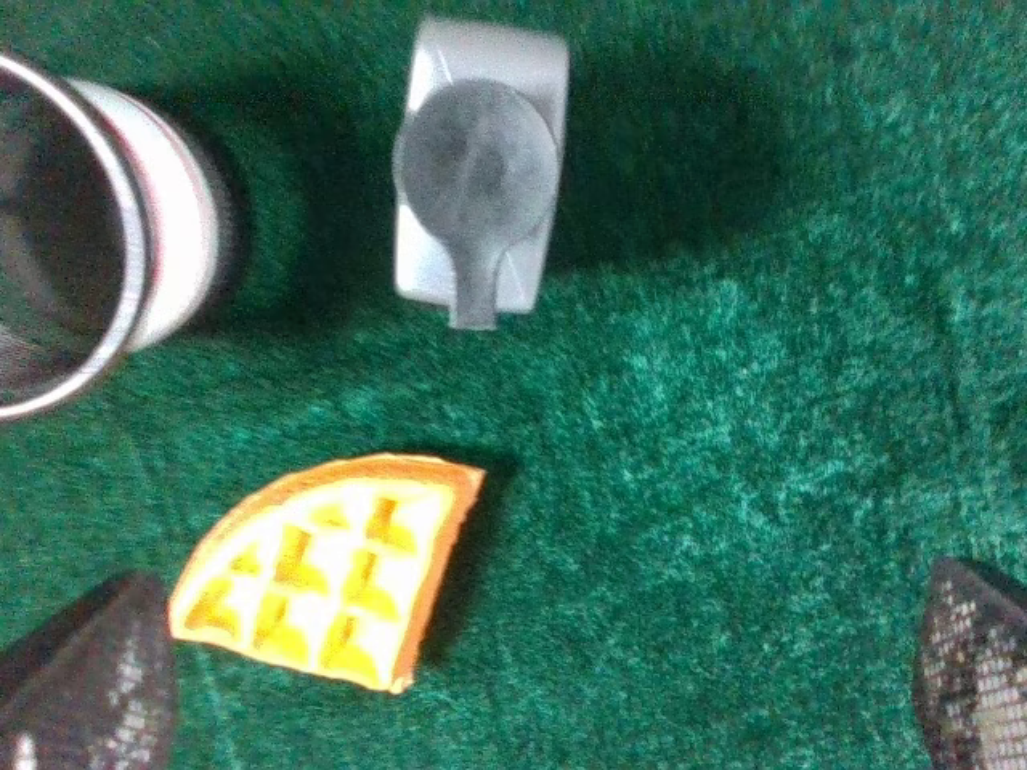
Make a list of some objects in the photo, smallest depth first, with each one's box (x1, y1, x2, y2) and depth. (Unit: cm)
- yellow toy waffle: [170, 456, 485, 693]; 31.4 cm
- metal cup: [0, 53, 231, 422]; 31.6 cm

